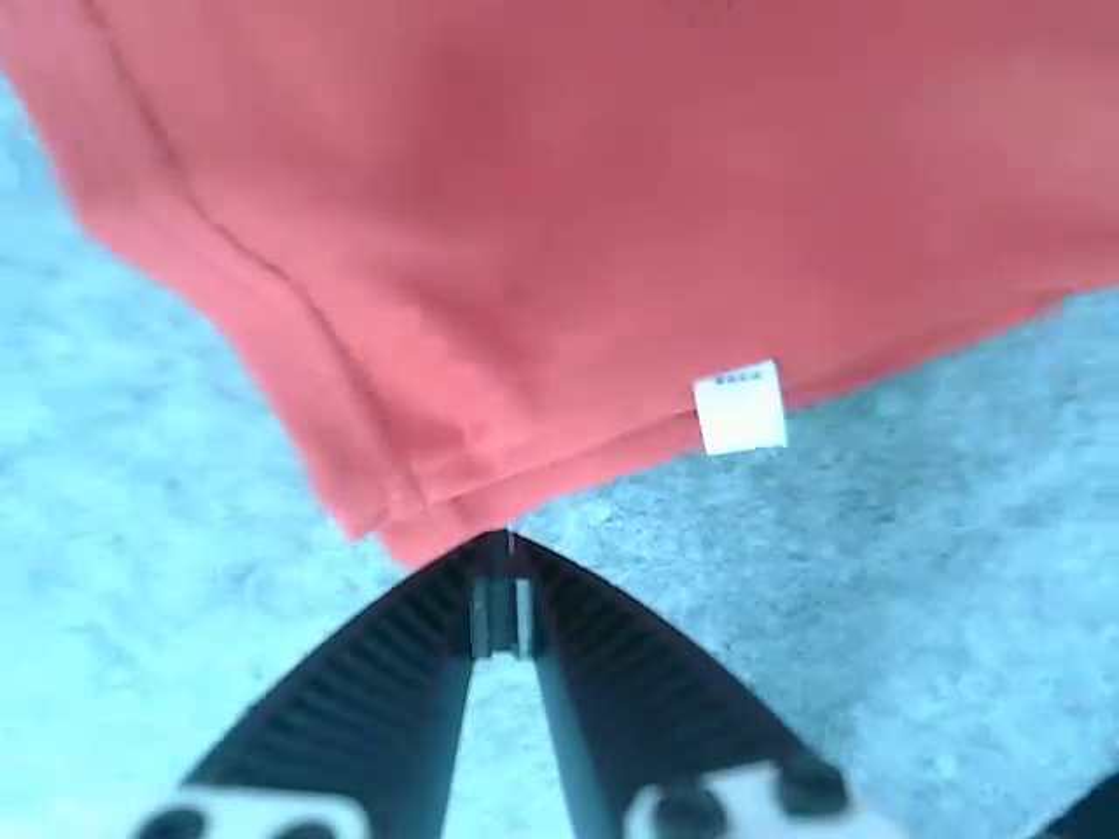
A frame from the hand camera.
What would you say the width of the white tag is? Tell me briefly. Looks like 17 millimeters.
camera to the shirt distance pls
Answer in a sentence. It's 140 millimeters away.
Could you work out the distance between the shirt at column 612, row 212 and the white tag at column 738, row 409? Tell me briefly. Looks like 48 millimeters.
